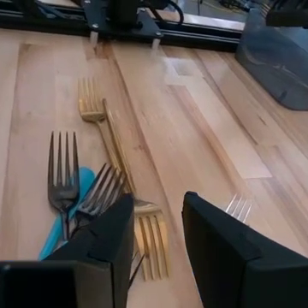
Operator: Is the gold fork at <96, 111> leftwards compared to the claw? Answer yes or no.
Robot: Yes
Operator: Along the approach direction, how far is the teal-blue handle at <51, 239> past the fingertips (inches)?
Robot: Around 3 inches
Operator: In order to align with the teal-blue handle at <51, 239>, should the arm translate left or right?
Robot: Left
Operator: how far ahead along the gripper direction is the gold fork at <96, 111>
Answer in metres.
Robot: Around 0.21 metres
